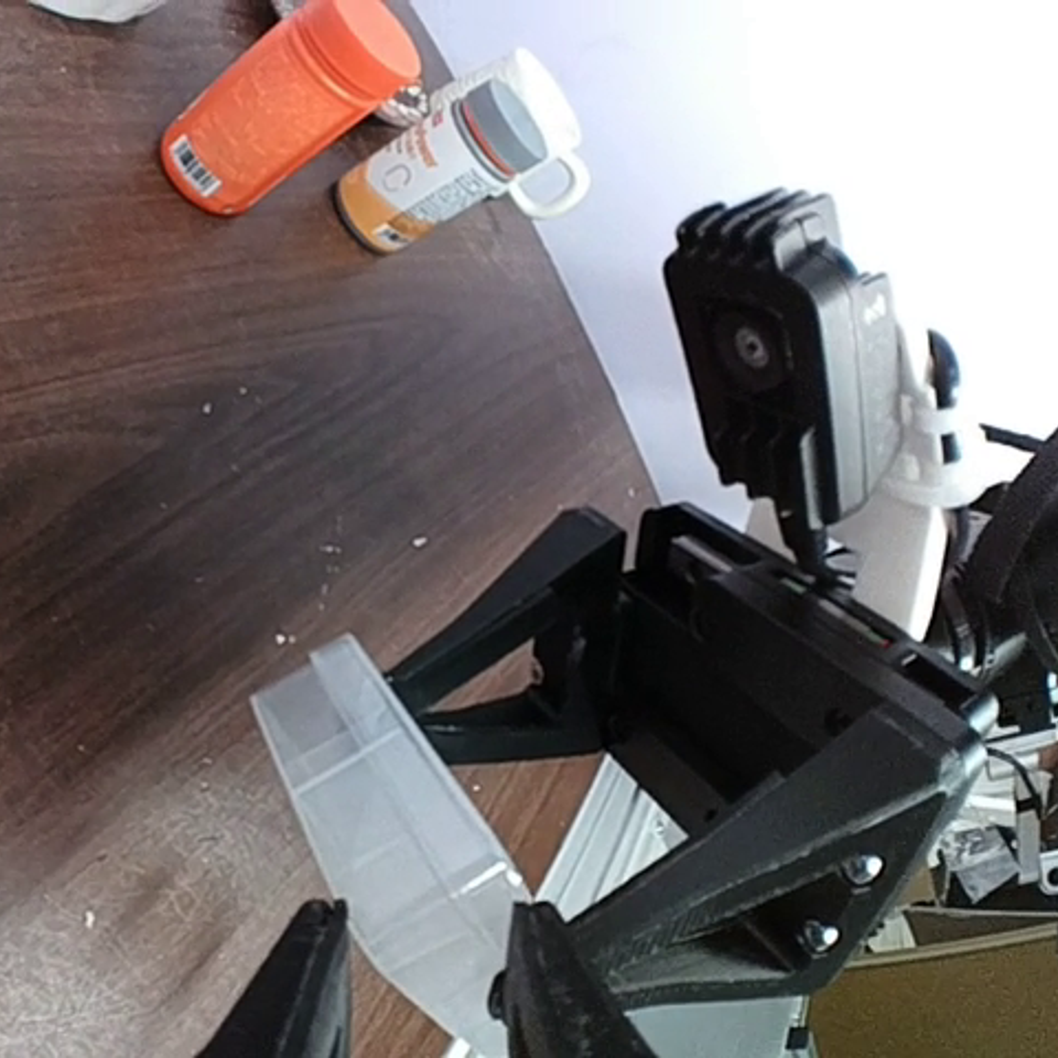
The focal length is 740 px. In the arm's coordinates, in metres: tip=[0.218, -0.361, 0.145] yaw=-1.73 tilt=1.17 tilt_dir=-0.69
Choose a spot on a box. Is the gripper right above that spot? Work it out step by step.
Box: pixel (391, 827)
Spot straight below the gripper: (387, 935)
Offset right in the picture ≈ 0.002 m
Offset up in the picture ≈ 0.017 m
Picture right, in the arm's axes = (cos(yaw), sin(yaw)) = (cos(-1.73), sin(-1.73)) = (-0.159, -0.987)
Picture up, in the arm's axes = (-sin(yaw), cos(yaw)) = (0.987, -0.159)
Move = offset right × picture right + offset up × picture up = 0.002 × (-0.159, -0.987) + 0.017 × (0.987, -0.159) = (0.016, -0.005) m
Goal = tip + move = (0.218, -0.361) + (0.016, -0.005) = (0.234, -0.366) m
Length of the move = √(0.016² + (-0.005)²) = 0.017 m
Lined up (within 0.02 m)? 0.017 < 0.02, so yes
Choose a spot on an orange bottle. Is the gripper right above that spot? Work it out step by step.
Orange bottle: pixel (289, 100)
Spot straight below the gripper: (387, 935)
Offset right in the picture ≈ -0.015 m
Offset up in the picture ≈ 0.267 m
Picture right, in the arm's axes = (cos(yaw), sin(yaw)) = (cos(-1.73), sin(-1.73)) = (-0.159, -0.987)
Picture up, in the arm's axes = (-sin(yaw), cos(yaw)) = (0.987, -0.159)
Move = offset right × picture right + offset up × picture up = -0.015 × (-0.159, -0.987) + 0.267 × (0.987, -0.159) = (0.266, -0.028) m
Goal = tip + move = (0.218, -0.361) + (0.266, -0.028) = (0.484, -0.389) m
Length of the move = √(0.266² + (-0.028)²) = 0.267 m
Lined up (within 0.02 m)? 0.267 ≥ 0.02, so no
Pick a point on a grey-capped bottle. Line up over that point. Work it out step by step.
Grey-capped bottle: pixel (437, 166)
Spot straight below the gripper: (387, 935)
Offset right in the picture ≈ 0.078 m
Offset up in the picture ≈ 0.330 m
Picture right, in the arm's axes = (cos(yaw), sin(yaw)) = (cos(-1.73), sin(-1.73)) = (-0.159, -0.987)
Picture up, in the arm's axes = (-sin(yaw), cos(yaw)) = (0.987, -0.159)
Move = offset right × picture right + offset up × picture up = 0.078 × (-0.159, -0.987) + 0.330 × (0.987, -0.159) = (0.313, -0.129) m
Goal = tip + move = (0.218, -0.361) + (0.313, -0.129) = (0.531, -0.490) m
Length of the move = √(0.313² + (-0.129)²) = 0.339 m
Lined up before the move (within 0.02 m)? 0.339 ≥ 0.02, so no
